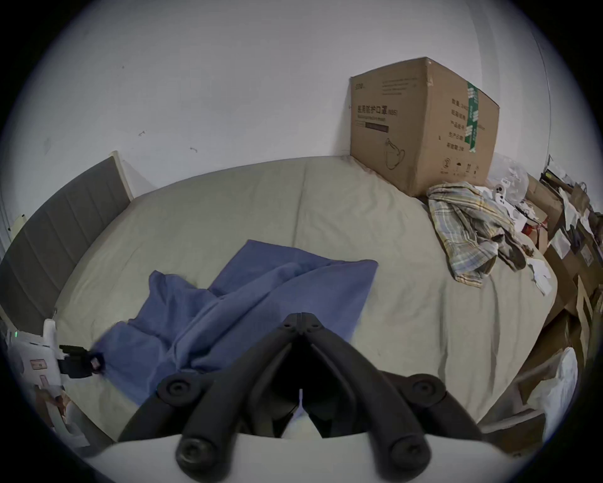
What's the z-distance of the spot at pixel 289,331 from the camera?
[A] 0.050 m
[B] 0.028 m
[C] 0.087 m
C
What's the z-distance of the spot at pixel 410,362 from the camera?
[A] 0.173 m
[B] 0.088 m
A
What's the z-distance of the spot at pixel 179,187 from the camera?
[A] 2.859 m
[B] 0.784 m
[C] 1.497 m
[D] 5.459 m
B
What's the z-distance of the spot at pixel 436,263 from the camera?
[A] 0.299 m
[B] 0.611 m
A
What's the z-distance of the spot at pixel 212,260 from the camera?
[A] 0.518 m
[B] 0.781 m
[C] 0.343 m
C
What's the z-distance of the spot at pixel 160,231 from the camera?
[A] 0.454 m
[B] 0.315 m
A
